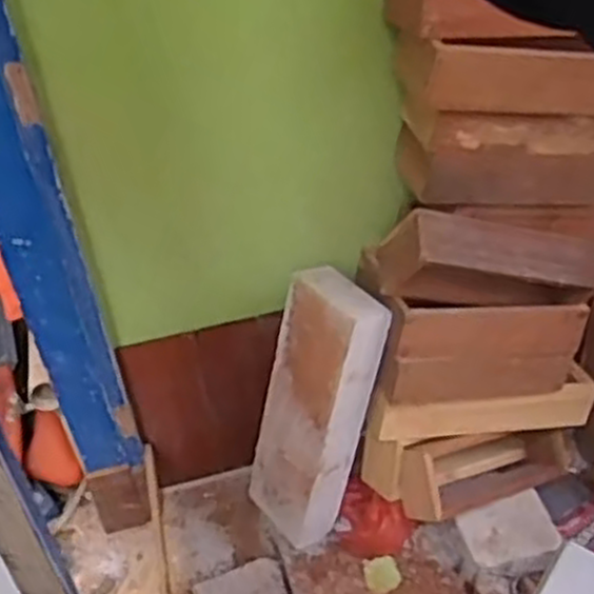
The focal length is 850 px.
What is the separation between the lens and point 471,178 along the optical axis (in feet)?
5.246

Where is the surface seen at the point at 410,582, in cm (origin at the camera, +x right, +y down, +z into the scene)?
(24.5, 61.7, 178.5)

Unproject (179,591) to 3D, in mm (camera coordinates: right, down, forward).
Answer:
(-270, 674, 1900)

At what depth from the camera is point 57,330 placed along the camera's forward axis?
1644mm

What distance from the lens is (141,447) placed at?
195.7 centimetres

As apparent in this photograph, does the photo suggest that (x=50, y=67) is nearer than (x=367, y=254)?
Yes

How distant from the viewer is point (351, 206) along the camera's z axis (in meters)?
1.871

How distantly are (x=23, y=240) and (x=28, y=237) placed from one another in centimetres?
1.5

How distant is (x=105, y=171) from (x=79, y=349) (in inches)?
14.40

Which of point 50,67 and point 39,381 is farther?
point 39,381

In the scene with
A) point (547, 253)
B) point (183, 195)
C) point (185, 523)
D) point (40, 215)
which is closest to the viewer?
point (40, 215)

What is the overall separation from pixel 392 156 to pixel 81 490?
116.3 centimetres

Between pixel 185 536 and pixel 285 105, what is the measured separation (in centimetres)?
104.0

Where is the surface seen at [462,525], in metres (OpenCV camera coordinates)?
(0.358, 0.491, 1.788)

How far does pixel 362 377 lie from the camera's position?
1.626m

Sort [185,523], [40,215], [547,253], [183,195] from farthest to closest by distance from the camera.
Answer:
[185,523]
[183,195]
[547,253]
[40,215]

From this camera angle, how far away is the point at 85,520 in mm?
2102

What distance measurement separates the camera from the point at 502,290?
1.621m

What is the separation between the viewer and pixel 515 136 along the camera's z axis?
5.143ft

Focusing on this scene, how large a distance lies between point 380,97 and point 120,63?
0.492 meters

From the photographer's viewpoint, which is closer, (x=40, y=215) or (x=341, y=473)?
(x=40, y=215)

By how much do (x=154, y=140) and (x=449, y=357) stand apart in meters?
0.730

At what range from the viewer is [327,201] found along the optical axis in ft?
6.090
